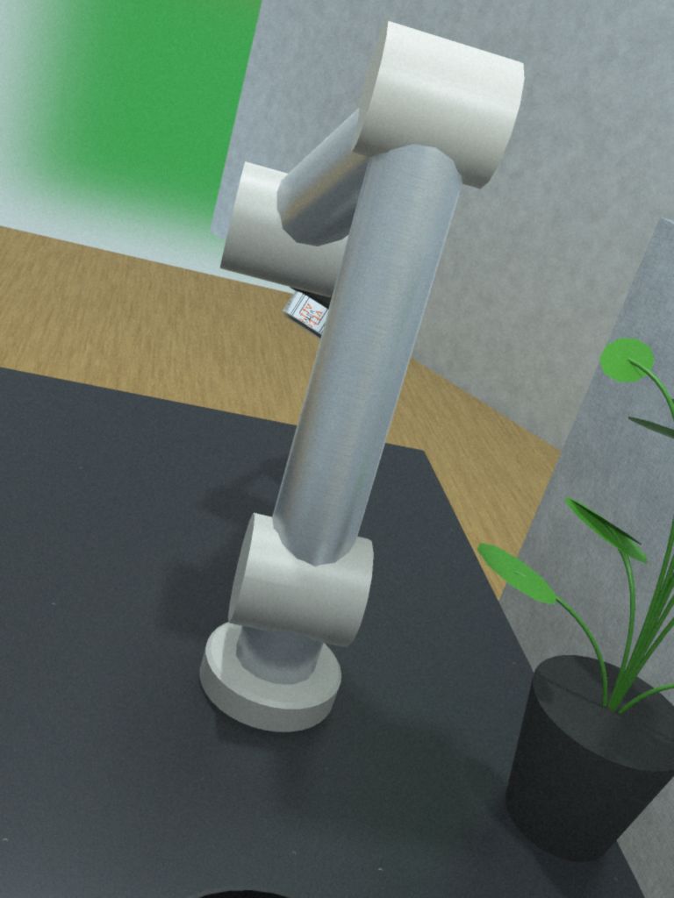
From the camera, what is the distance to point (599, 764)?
76.1cm

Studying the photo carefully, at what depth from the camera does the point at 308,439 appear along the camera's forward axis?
807 mm

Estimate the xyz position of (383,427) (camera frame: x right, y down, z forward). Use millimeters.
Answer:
(40, -18, 810)

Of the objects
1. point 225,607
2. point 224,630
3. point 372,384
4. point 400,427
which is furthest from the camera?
point 400,427

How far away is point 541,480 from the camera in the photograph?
3.617 m

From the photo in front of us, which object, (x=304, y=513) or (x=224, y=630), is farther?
(x=224, y=630)

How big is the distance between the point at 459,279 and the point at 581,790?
12.053 feet

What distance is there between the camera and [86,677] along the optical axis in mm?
862

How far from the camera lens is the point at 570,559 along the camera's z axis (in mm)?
1517

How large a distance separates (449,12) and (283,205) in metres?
3.803

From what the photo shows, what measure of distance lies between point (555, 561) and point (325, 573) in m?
0.823

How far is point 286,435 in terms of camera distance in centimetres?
146.0

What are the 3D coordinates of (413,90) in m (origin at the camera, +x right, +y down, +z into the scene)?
(0.057, -0.267, 0.709)

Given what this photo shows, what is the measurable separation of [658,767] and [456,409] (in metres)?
3.330

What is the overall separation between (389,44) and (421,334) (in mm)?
3797

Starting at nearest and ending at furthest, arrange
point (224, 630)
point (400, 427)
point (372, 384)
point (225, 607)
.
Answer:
point (372, 384) → point (224, 630) → point (225, 607) → point (400, 427)

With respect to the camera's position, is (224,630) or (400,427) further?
(400,427)

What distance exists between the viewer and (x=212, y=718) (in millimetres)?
860

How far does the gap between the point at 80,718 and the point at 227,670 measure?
13.5cm

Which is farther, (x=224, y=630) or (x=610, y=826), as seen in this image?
(x=224, y=630)

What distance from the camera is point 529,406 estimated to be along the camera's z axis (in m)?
4.060

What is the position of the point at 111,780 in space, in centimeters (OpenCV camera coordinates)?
(-18.1, 26.6, 76.5)

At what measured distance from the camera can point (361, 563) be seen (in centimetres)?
84.0
